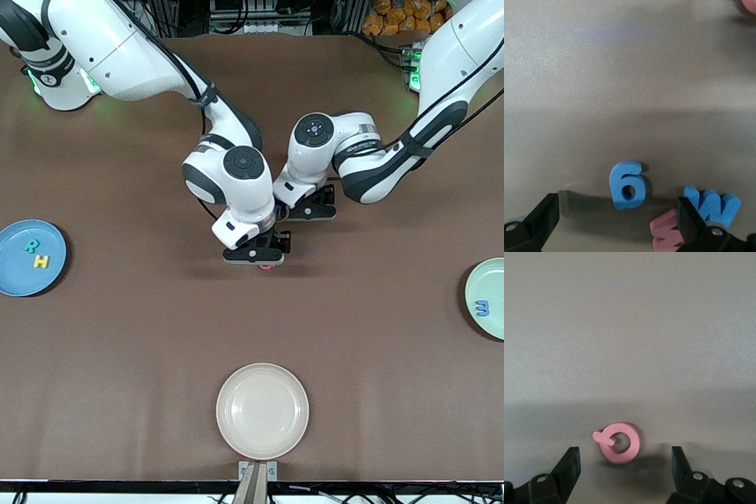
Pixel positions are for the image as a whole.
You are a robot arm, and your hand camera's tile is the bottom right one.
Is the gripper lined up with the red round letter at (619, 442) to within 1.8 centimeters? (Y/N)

Y

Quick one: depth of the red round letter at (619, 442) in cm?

roughly 17.1 centimeters

